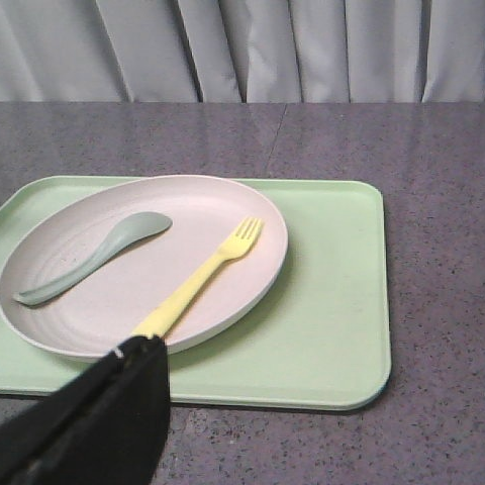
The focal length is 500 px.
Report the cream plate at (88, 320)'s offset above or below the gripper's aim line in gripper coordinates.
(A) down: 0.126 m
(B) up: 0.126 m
A
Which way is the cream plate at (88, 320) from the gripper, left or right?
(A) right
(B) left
B
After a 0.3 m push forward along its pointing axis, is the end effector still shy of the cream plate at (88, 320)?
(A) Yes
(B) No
B
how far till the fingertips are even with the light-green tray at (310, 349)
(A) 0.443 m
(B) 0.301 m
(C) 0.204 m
C
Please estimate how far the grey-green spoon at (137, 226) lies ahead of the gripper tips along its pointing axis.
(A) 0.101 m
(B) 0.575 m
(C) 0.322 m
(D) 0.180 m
C
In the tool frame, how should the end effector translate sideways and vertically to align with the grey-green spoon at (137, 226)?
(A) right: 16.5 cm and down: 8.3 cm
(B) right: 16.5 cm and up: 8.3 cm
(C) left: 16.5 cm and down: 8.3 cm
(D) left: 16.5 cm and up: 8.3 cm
C
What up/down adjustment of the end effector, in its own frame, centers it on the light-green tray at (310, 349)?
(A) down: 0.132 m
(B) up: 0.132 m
A
